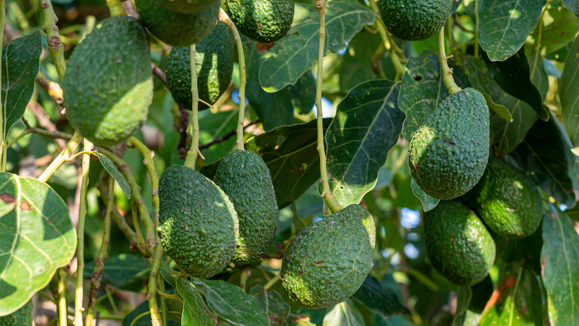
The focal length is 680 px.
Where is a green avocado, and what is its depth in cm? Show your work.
Location: (109, 82)
Edge pixels: (98, 145), (122, 16)
Span in pixels = √((122 - 98)² + (145 - 16)²) = 131 px
Physical span ≈ 9.3 cm
Depth = focal length · physical span / span in pixels = 680 · 9.3 / 131 = 48.3 cm
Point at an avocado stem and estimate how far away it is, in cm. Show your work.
Location: (241, 79)
Edge pixels: (222, 9), (244, 150)
Span in pixels = √((244 - 222)² + (150 - 9)²) = 143 px
Physical span ≈ 13.7 cm
Depth = focal length · physical span / span in pixels = 680 · 13.7 / 143 = 65.1 cm
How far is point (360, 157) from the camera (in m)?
0.758
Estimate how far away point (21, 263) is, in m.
0.536
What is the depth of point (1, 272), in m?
0.528
